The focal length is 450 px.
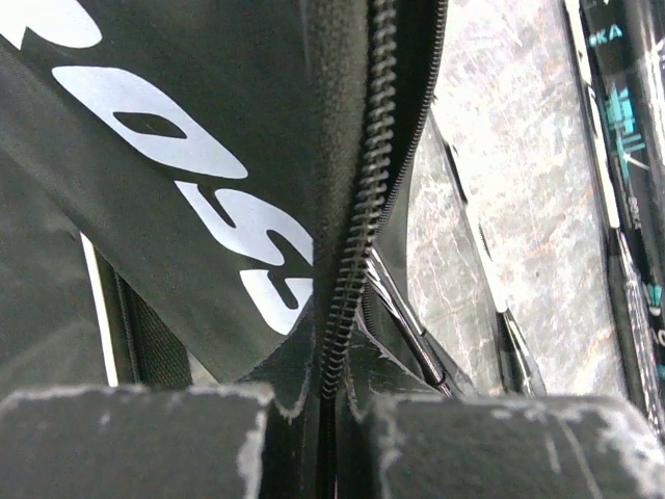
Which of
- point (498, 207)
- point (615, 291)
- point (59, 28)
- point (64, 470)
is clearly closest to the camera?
point (64, 470)

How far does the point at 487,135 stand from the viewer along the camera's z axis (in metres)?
0.319

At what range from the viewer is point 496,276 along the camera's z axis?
1.055 feet

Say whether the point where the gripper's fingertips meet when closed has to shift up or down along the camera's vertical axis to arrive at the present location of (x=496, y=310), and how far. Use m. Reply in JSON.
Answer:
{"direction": "down", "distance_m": 0.025}

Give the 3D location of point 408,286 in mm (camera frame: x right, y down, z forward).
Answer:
(47, 23, 277)

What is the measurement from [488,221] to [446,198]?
0.044 metres

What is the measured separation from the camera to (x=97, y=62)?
0.557ft

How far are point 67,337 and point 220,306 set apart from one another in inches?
2.43

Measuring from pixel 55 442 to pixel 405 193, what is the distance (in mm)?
258

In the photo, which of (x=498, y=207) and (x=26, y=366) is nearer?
(x=26, y=366)

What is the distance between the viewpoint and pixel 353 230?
77 mm

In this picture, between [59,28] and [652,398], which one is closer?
[59,28]

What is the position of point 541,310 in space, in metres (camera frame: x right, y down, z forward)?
(0.164, 0.048, 0.349)

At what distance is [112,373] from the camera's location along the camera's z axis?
182mm

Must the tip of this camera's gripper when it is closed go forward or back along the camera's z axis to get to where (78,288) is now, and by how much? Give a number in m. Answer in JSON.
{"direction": "forward", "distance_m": 0.035}

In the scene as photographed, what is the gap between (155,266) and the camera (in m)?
0.194

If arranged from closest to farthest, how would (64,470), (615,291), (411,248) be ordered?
(64,470) < (411,248) < (615,291)

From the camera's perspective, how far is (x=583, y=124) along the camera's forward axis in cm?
38.4

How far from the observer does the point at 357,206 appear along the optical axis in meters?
0.074

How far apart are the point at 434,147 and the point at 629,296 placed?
24.5 cm

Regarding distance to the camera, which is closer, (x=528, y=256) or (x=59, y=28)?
(x=59, y=28)

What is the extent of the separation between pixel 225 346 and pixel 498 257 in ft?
0.685

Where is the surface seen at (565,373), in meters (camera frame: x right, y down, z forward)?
(0.193, 0.103, 0.367)

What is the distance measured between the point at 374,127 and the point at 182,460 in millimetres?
53

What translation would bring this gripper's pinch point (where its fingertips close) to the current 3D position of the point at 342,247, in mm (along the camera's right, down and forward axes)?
(2, -19, -71)

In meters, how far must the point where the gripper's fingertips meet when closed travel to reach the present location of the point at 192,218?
0.078

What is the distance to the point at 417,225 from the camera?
0.282 metres
